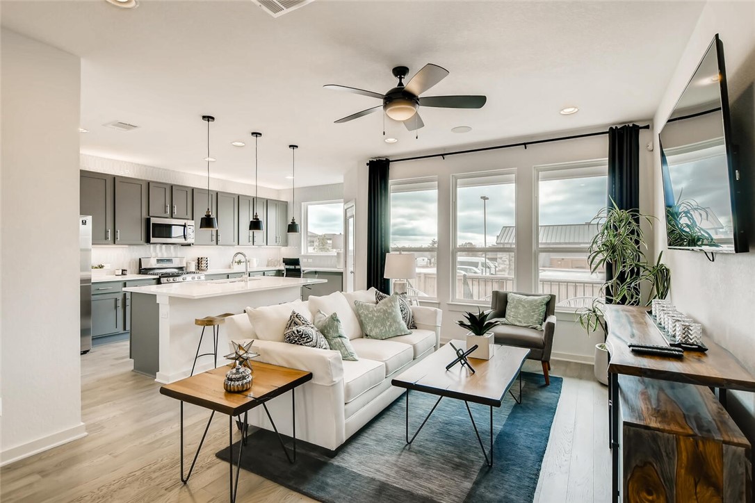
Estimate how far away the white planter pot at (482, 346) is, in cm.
298.2
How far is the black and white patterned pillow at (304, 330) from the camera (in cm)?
268.6
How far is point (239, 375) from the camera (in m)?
2.102
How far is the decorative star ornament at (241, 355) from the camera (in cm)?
224.4
